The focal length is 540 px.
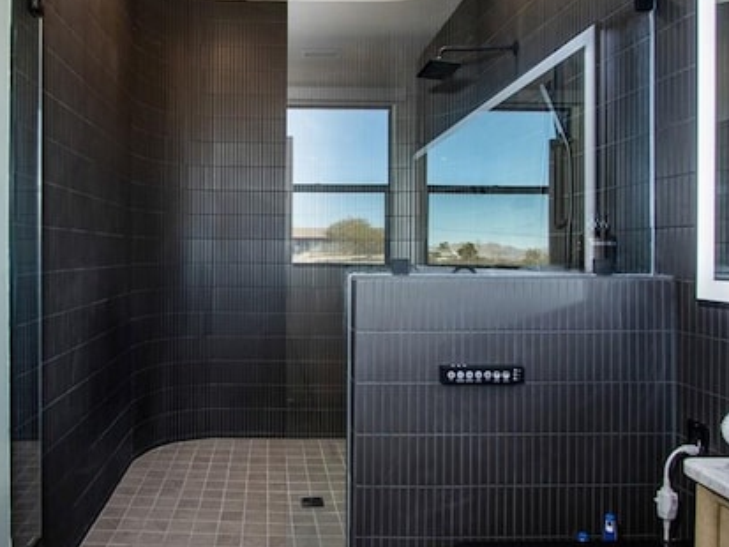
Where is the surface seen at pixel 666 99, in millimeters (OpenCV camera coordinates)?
(938, -556, 1840)

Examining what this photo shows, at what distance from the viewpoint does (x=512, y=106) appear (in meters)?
2.24

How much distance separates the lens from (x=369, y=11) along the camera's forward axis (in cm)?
224

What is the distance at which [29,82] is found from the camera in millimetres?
1595

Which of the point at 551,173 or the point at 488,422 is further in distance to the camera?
the point at 551,173

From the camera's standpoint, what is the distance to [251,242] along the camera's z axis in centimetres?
352

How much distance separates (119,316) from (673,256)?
2.51 meters

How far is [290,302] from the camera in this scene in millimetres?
2756

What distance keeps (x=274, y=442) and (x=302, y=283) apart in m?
1.35

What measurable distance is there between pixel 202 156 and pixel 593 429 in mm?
2733

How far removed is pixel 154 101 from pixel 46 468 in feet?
7.70

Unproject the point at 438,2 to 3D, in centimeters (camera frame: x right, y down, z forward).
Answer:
(29, -112, 223)

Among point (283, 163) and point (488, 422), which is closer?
point (488, 422)

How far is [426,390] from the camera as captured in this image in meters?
1.75

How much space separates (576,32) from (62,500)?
268cm

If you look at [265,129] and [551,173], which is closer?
[551,173]

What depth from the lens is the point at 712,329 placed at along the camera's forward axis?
1.73 m

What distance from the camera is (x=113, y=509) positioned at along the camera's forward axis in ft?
8.21

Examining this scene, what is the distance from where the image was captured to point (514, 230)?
2.15 m

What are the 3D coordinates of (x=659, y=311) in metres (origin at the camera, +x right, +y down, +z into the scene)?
(0.92, 0.12, 1.88)

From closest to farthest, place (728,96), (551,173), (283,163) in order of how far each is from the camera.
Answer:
(728,96) < (551,173) < (283,163)

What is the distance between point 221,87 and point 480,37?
1.87 m

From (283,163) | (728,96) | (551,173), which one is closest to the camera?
(728,96)
